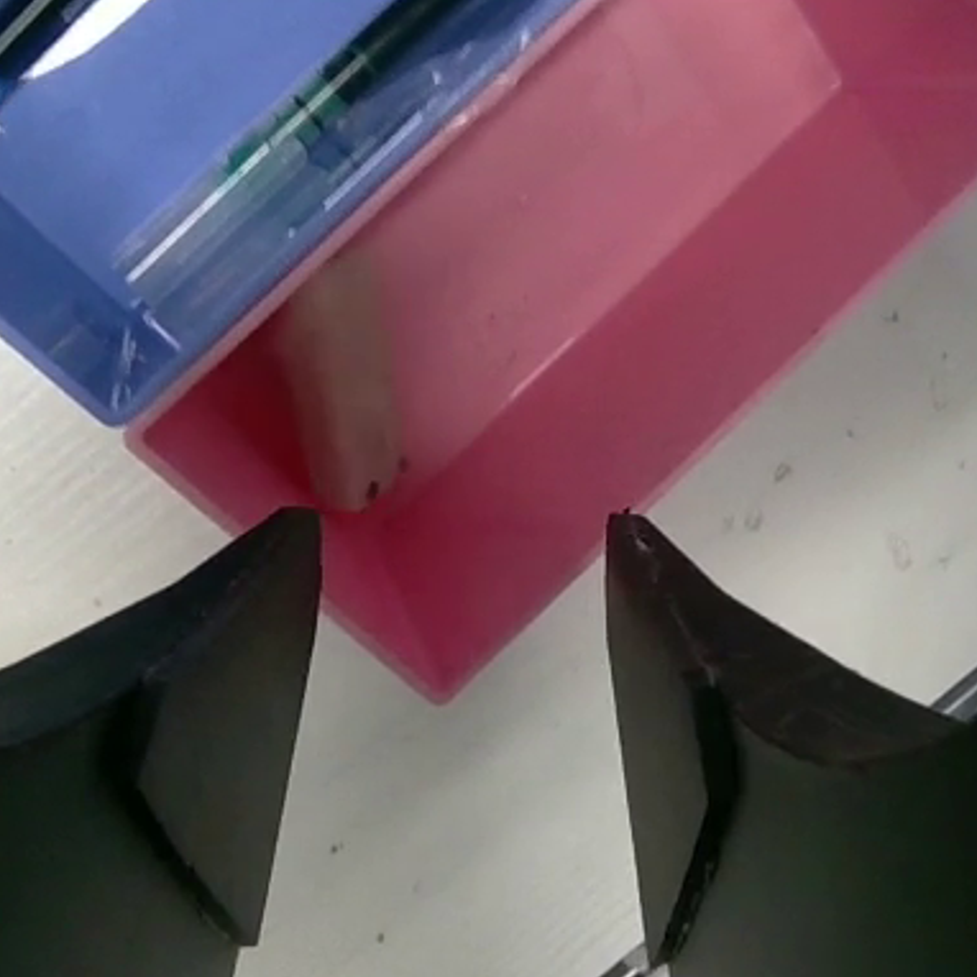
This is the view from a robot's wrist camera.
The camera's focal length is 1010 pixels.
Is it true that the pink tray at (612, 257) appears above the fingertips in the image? yes
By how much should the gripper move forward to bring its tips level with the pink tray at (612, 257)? about 3.8 inches
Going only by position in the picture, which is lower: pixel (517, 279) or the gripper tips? the gripper tips
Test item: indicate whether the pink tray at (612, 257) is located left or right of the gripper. right
